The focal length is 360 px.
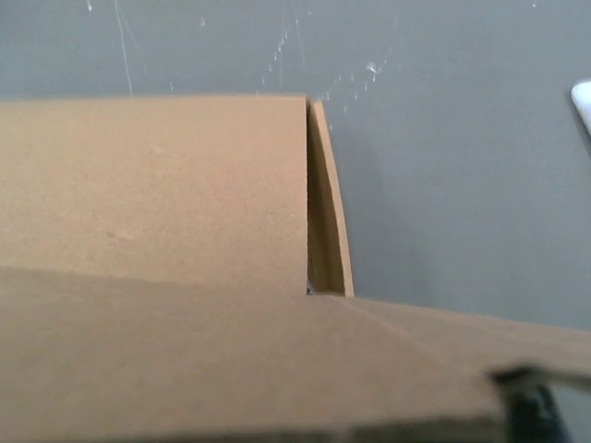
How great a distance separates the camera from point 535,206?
24.9cm

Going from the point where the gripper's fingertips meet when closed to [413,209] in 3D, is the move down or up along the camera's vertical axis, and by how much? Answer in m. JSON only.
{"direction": "up", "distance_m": 0.030}

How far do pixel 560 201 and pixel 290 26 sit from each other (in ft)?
0.851

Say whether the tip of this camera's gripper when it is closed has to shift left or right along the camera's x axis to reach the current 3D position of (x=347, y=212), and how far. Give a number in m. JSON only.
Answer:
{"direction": "right", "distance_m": 0.040}

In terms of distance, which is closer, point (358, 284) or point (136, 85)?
point (358, 284)

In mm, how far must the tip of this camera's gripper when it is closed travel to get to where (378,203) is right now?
126

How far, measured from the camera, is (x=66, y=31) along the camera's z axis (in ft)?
1.078

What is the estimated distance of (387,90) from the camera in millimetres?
290

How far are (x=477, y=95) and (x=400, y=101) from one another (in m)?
0.063

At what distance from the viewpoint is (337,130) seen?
27.8 centimetres

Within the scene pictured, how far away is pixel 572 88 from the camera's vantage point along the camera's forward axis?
285mm

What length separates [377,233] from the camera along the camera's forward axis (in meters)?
0.246

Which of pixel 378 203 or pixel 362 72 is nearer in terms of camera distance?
pixel 378 203

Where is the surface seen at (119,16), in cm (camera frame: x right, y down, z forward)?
(-16.4, -19.5, 33.4)

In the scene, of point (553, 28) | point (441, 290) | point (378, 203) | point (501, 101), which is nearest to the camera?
point (441, 290)

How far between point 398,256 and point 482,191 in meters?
0.080

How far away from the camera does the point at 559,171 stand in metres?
0.258

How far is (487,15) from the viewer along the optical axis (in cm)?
31.9

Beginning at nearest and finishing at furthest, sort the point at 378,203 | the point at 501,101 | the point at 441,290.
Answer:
the point at 441,290 → the point at 378,203 → the point at 501,101

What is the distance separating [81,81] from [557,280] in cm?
39.2

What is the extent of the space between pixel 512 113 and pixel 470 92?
0.115 feet

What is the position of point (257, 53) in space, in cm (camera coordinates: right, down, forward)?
(-3.3, -14.8, 31.1)

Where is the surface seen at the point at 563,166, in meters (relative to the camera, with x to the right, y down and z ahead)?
(0.195, -0.042, 0.260)

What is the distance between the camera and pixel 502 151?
26.6 cm

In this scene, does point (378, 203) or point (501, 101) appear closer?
point (378, 203)

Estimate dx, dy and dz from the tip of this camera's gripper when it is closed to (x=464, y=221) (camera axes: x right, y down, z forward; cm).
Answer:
(11.9, -2.2, 9.7)

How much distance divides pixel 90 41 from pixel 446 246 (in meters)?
0.348
